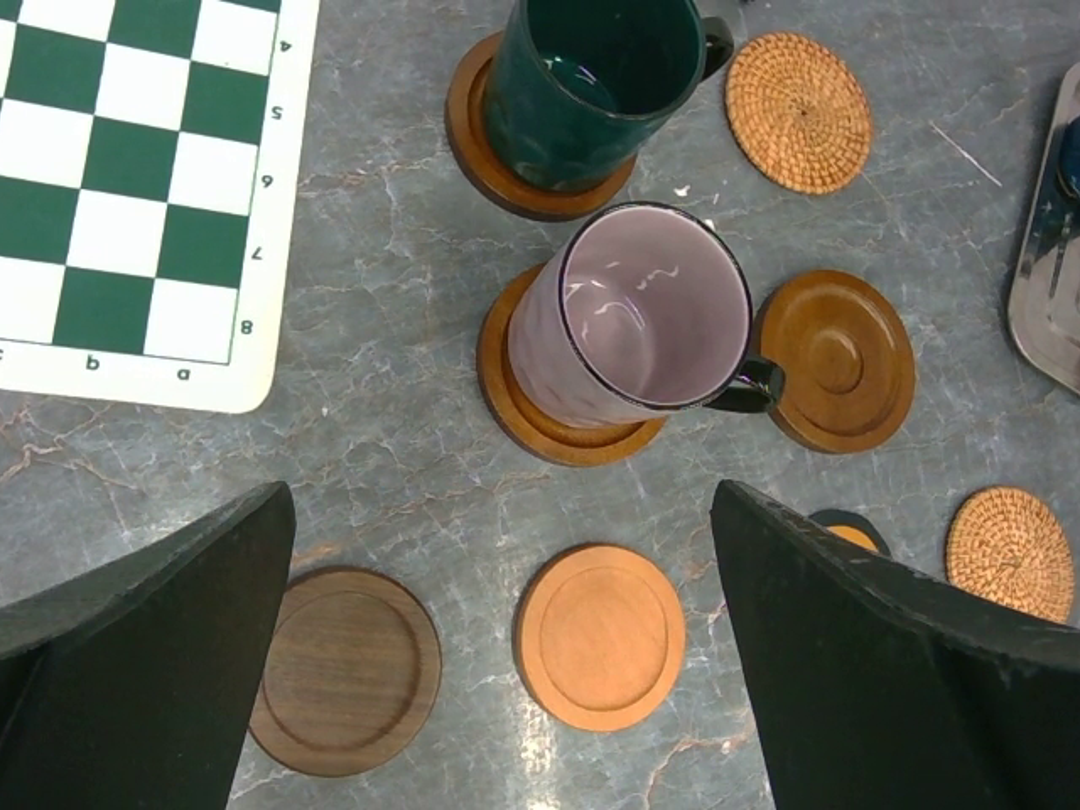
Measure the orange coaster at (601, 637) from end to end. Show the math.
Real size ≈ 9.0 cm
Opposite edges: (599, 544), (599, 731)
Apparent size = 731 − 544 = 187 px
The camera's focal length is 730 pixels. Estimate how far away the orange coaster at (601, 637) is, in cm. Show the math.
Distance = focal length × real size / apparent size = 730 × 9.0 / 187 = 35.1 cm
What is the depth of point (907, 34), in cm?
50.1
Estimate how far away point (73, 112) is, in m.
0.334
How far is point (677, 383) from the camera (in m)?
0.340
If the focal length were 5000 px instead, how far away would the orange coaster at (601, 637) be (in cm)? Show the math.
Distance = focal length × real size / apparent size = 5000 × 9.0 / 187 = 240.6 cm
